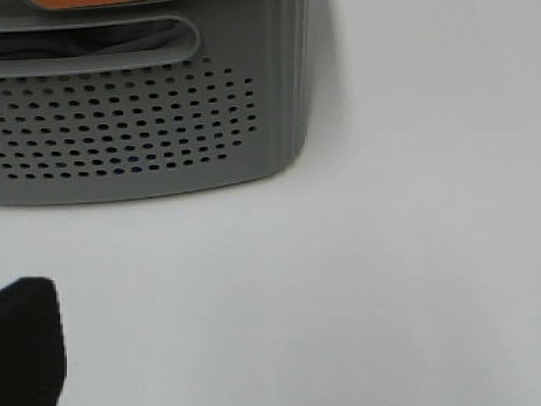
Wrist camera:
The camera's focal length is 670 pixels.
Query: gripper to the basket at (201, 112): go left or go right? Answer in a sentence.
Result: That's left.
Query: Looking down the gripper's axis, how far ahead of the tips is the basket at (201, 112)? I need it in inches. Answer in a sentence.
Result: That'd be 10.5 in.
